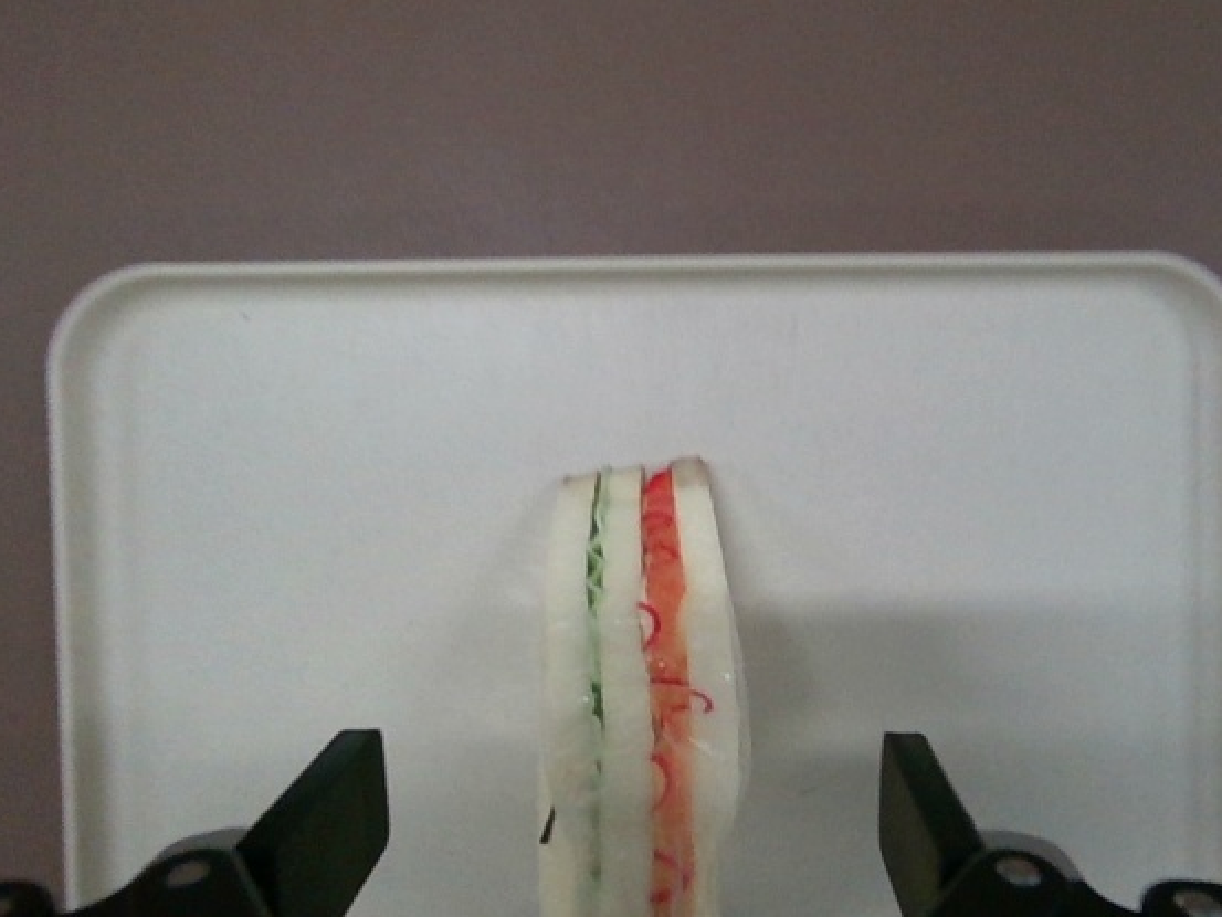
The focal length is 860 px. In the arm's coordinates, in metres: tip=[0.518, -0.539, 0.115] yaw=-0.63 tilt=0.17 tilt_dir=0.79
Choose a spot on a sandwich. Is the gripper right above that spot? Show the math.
Sandwich: pixel (641, 714)
Spot straight below the gripper: (649, 680)
Offset right in the image ≈ -0.002 m
Offset up in the image ≈ -0.008 m
Image right, in the arm's axes = (cos(yaw), sin(yaw)) = (cos(-0.63), sin(-0.63)) = (0.808, -0.589)
Image up, in the arm's axes = (-sin(yaw), cos(yaw)) = (0.589, 0.808)
Move = offset right × image right + offset up × image up = -0.002 × (0.808, -0.589) + (-0.008) × (0.589, 0.808) = (-0.006, -0.005) m
New position = tip + move = (0.518, -0.539) + (-0.006, -0.005) = (0.512, -0.544) m
Length of the move = √((-0.006)² + (-0.005)²) = 0.008 m
Lined up (within 0.02 m)? 0.008 < 0.02, so yes
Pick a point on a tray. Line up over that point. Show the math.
Tray: pixel (279, 504)
Spot straight below the gripper: (649, 680)
Offset right in the image ≈ -0.117 m
Offset up in the image ≈ 0.043 m
Image right, in the arm's axes = (cos(yaw), sin(yaw)) = (cos(-0.63), sin(-0.63)) = (0.808, -0.589)
Image up, in the arm's axes = (-sin(yaw), cos(yaw)) = (0.589, 0.808)
Move = offset right × image right + offset up × image up = -0.117 × (0.808, -0.589) + 0.043 × (0.589, 0.808) = (-0.069, 0.104) m
New position = tip + move = (0.518, -0.539) + (-0.069, 0.104) = (0.449, -0.435) m
Length of the move = √((-0.069)² + 0.104²) = 0.125 m
Lined up already (within 0.02 m)? 0.125 ≥ 0.02, so no
